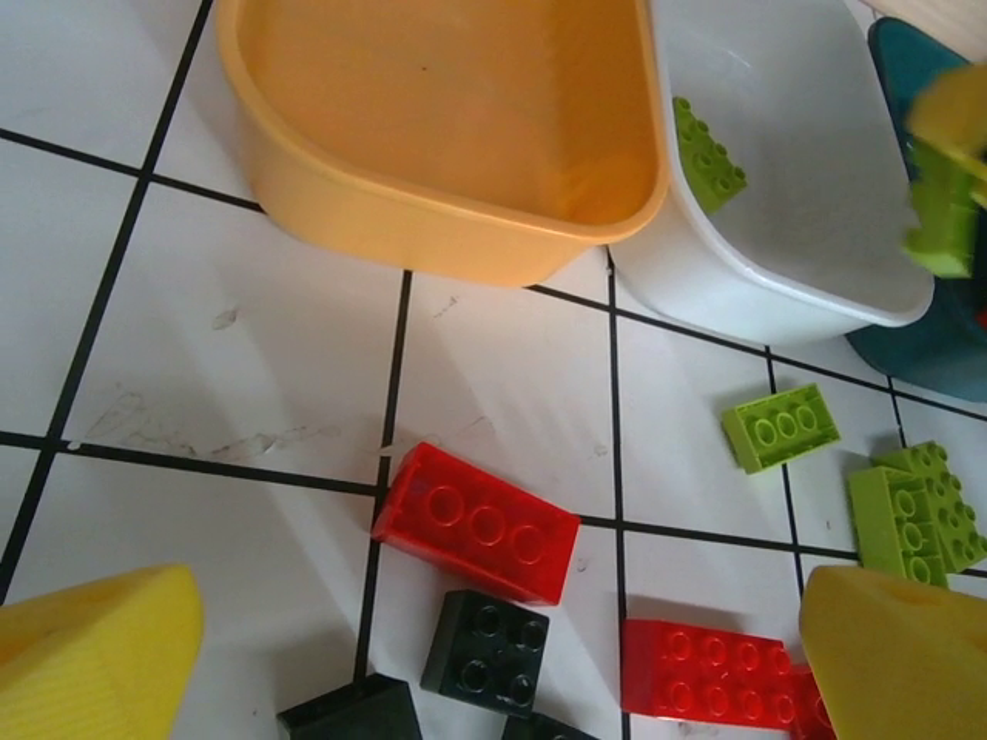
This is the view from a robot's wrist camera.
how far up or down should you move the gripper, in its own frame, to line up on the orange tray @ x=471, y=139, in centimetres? 4.4 centimetres up
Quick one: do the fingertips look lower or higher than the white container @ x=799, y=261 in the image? lower
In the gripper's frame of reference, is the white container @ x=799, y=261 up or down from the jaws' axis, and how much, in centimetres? 2.6 centimetres down
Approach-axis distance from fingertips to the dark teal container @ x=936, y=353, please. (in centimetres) ~22.4 centimetres
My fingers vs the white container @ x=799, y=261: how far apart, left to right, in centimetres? 17.7 centimetres right
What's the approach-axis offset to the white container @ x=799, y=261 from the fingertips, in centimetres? ~27.8 centimetres
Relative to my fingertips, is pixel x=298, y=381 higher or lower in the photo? higher
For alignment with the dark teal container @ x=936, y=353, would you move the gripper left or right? right
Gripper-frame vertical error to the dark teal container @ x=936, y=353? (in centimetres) 6.0 centimetres down
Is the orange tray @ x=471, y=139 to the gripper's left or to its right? left
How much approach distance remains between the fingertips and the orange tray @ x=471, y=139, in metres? ~0.233 metres
